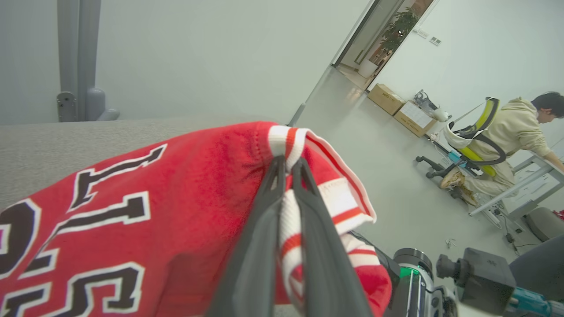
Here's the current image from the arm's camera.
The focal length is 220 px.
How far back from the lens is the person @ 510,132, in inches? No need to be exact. 66 in
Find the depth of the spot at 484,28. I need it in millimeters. 2830 mm
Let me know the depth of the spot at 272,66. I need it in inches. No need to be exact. 35 in
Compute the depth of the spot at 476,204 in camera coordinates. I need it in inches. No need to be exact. 89 in
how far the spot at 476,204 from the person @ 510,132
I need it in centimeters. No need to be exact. 96 cm
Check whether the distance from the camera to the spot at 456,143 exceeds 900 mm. yes
